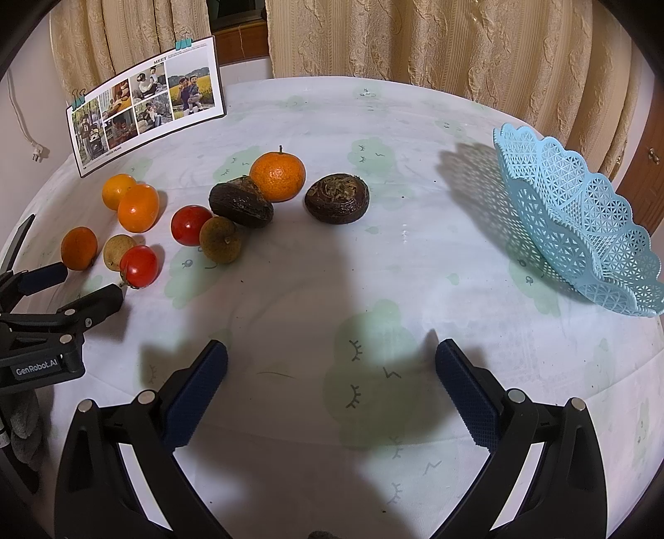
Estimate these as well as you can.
The camera is separated from the spot at [296, 54] by 46.6 cm.
The camera sees the spot at [391, 210] at a depth of 16.9 cm.
The spot at [428, 229] is at a depth of 15.8 cm.
Looking through the camera, the spot at [214, 418] is about 9.4 cm away.
From the lens, the spot at [345, 462] is about 8.4 cm away.
